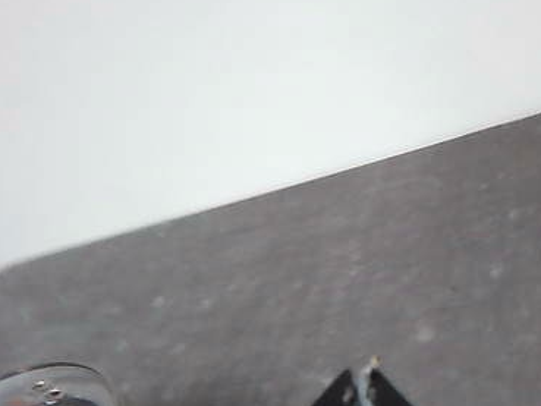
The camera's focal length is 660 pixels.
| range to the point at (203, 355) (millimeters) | 658 |
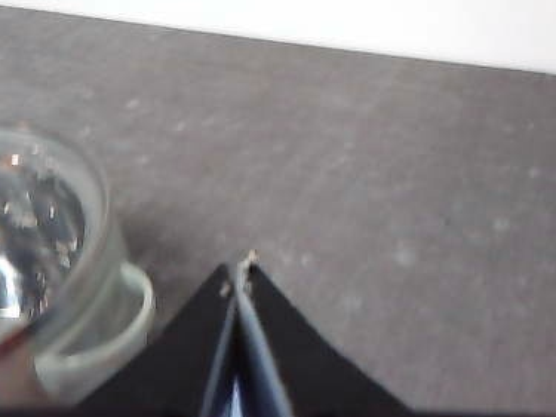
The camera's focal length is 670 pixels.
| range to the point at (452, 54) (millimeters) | 778 |
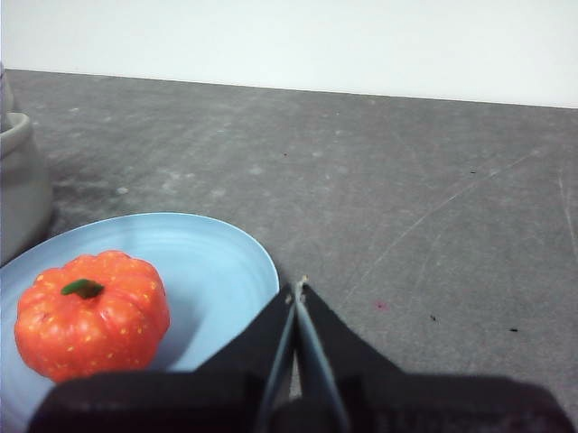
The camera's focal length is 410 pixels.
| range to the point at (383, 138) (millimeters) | 558 |
